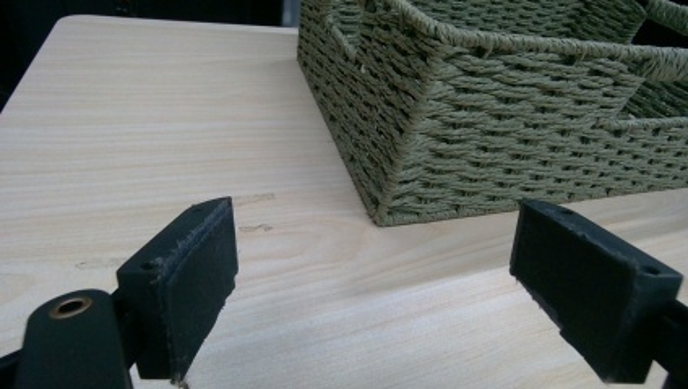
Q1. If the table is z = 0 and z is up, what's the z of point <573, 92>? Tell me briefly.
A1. Relative to the table, the height of point <573, 92> is 9.4cm.

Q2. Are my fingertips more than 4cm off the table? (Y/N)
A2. Y

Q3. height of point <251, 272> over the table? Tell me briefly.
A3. Measured up from the table, point <251, 272> is at 0.0cm.

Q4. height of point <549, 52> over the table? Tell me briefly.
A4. Point <549, 52> is 11.6cm above the table.

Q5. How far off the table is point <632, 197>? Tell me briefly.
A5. Point <632, 197> is 0.0cm above the table.

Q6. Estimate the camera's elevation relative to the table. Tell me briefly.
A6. The lens's height over the table is 17.5cm.

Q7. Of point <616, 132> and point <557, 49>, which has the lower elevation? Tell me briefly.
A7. The one that's lower is point <616, 132>.

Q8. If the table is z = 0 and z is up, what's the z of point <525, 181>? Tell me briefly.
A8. Relative to the table, the height of point <525, 181> is 2.9cm.

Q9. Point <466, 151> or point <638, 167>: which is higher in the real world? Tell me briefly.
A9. The one that's higher is point <466, 151>.

